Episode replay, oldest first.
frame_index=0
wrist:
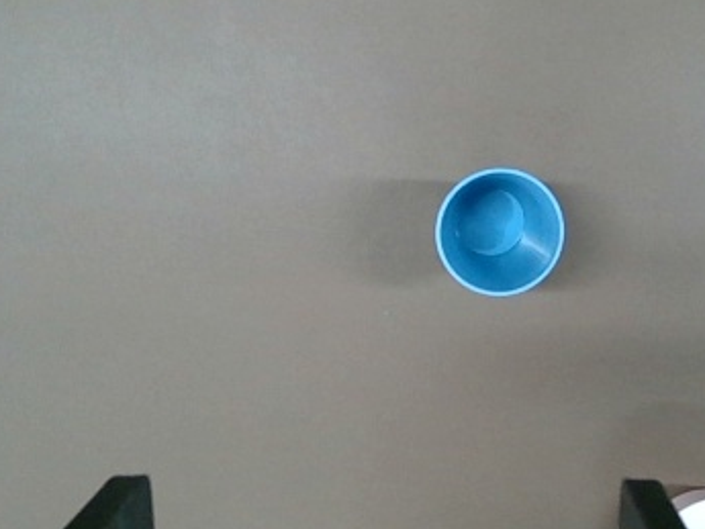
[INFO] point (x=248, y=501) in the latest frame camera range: 66.2 centimeters
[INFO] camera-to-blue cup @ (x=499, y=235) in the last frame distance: 60.1 centimeters
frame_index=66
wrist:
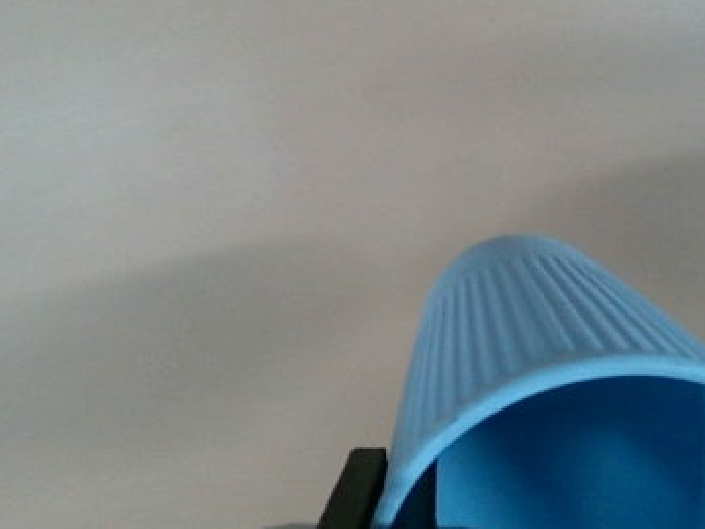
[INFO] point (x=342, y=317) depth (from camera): 38.2 centimeters
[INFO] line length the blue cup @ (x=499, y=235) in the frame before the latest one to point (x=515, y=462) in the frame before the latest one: 18.6 centimeters
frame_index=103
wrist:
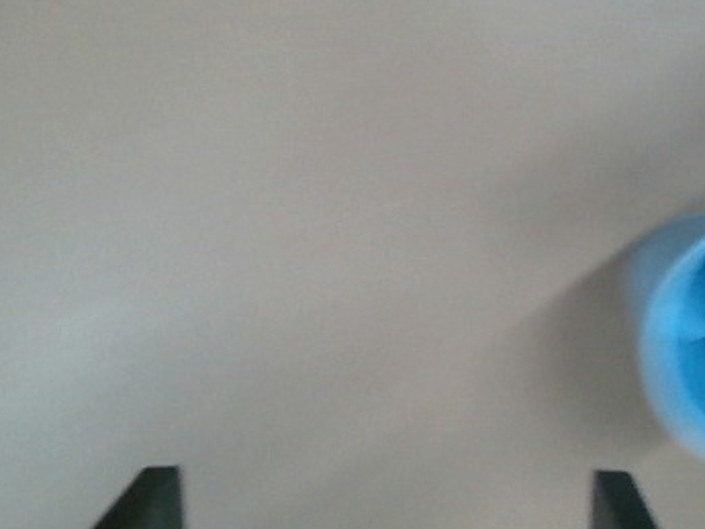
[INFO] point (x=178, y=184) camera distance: 35.8 centimeters
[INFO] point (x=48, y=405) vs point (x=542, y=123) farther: point (x=48, y=405)
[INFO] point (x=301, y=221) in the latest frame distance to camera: 35.3 centimeters
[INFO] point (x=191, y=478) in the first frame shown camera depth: 66.5 centimeters
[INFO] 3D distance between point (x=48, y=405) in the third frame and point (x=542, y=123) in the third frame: 26.1 centimeters
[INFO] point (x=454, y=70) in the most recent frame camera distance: 33.1 centimeters
